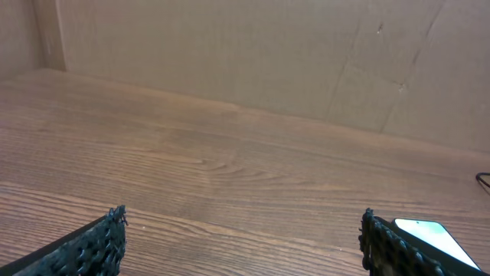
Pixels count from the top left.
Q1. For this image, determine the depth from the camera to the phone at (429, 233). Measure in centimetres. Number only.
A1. 33.2

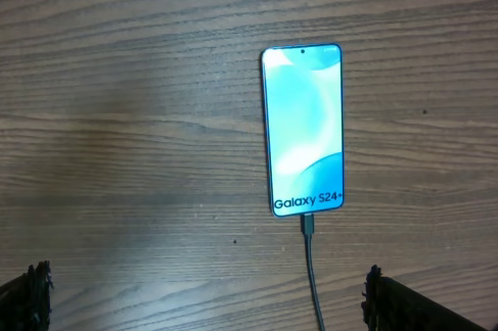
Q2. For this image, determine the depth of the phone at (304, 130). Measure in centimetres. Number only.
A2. 31.0

